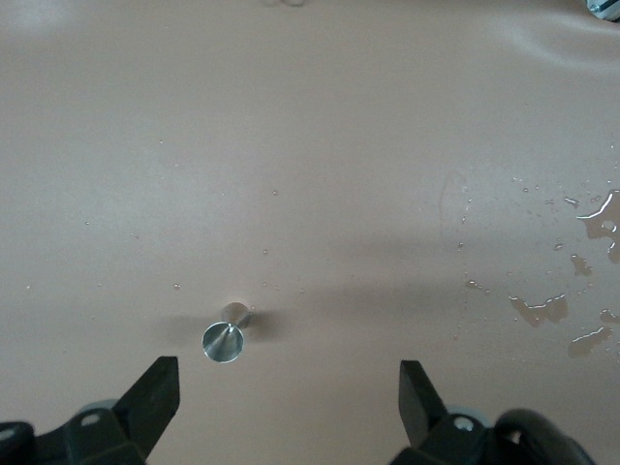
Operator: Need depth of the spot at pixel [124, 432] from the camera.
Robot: I'd estimate 10.3 cm.
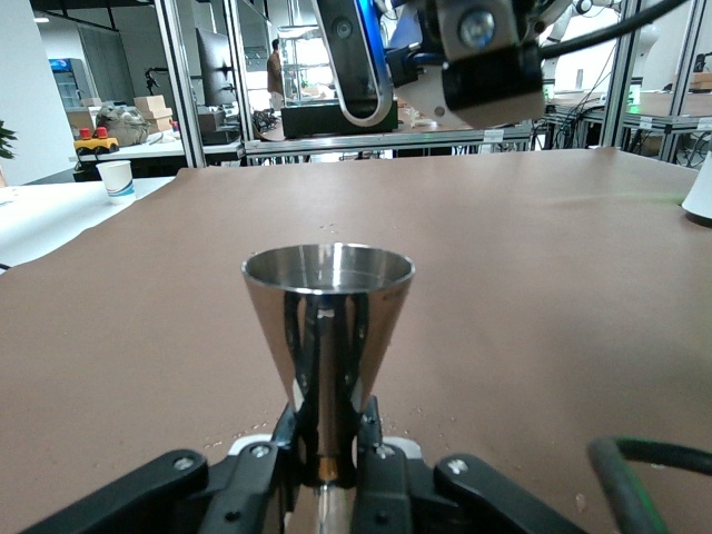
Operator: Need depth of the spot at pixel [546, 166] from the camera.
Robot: I'd estimate 102.0 cm.
